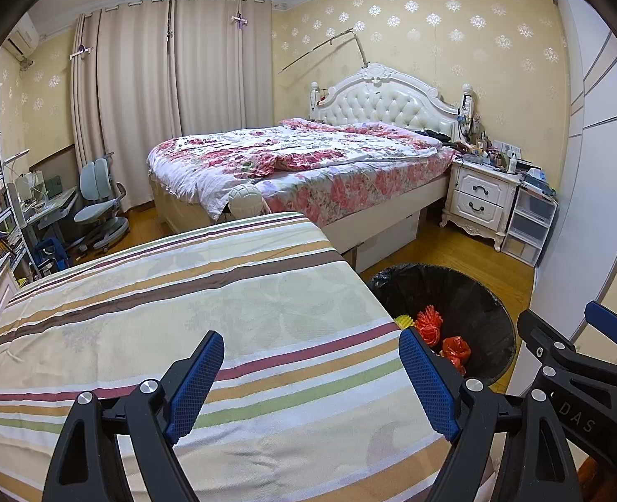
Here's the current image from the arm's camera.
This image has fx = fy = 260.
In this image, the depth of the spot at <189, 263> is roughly 35.0cm.
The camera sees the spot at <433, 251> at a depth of 152.7cm.
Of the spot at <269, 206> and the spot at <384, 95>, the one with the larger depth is the spot at <384, 95>.
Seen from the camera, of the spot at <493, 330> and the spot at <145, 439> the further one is the spot at <493, 330>.
